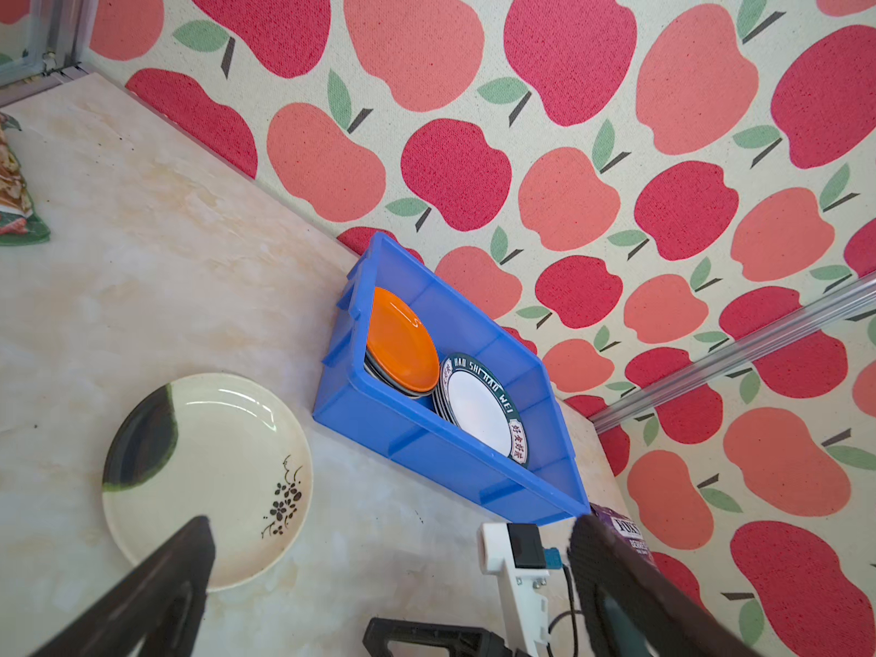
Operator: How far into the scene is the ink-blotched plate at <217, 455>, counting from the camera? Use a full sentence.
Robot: Along the camera's viewing axis, the ink-blotched plate at <217, 455> is 294 mm out.
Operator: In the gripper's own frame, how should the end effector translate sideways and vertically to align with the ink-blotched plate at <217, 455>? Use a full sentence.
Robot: Aligning the claw with the ink-blotched plate at <217, 455> in the gripper's frame takes 139 mm to the left and 134 mm down.
